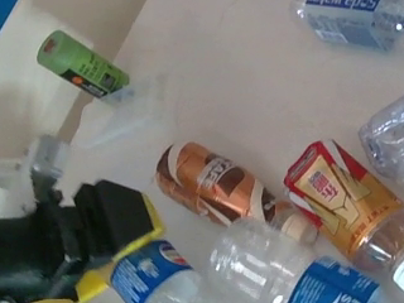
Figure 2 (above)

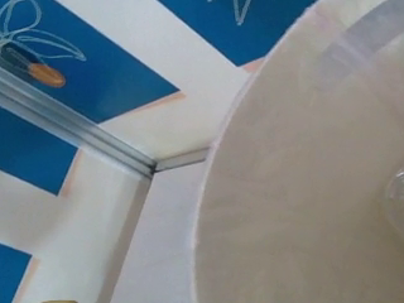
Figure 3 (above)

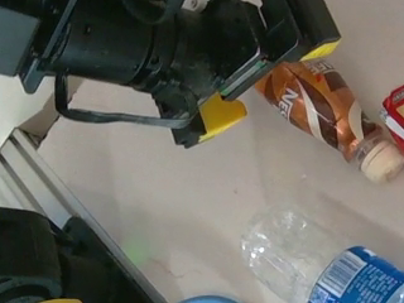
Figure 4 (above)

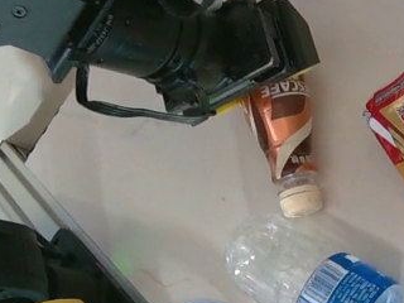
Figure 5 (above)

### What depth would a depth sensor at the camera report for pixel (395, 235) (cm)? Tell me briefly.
I'd estimate 34.6 cm.

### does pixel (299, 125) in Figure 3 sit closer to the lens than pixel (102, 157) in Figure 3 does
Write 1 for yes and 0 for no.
1

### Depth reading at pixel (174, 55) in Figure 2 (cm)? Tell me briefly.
Roughly 64.8 cm.

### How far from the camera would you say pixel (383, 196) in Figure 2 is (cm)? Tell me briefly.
Around 33.1 cm.

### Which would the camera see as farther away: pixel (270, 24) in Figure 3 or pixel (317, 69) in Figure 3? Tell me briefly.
Pixel (270, 24) in Figure 3, by depth.

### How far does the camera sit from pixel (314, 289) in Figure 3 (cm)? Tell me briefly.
About 30.6 cm from the camera.

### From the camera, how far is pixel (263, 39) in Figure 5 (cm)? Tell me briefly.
It's about 32.3 cm away.

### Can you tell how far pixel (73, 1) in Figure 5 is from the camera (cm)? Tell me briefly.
Maybe 24.6 cm.

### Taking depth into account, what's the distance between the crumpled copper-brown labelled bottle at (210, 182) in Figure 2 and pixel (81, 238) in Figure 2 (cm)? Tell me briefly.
Straight line: 12.6 cm.

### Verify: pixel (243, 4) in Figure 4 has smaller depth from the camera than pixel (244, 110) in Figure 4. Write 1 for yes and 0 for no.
1

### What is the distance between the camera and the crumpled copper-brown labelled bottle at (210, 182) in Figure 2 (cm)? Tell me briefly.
Estimated at 44.1 cm.

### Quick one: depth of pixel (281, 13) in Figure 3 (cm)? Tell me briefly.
It's roughly 55.2 cm from the lens.

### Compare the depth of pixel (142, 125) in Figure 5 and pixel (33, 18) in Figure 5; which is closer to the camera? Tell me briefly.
The closer one is pixel (33, 18) in Figure 5.

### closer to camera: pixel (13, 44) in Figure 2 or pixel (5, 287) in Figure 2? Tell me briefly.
I'd say pixel (5, 287) in Figure 2.

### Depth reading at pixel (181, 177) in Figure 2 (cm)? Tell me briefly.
I'd say 46.3 cm.

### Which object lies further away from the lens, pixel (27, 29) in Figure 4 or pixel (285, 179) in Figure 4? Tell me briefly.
Pixel (285, 179) in Figure 4, I'd say.

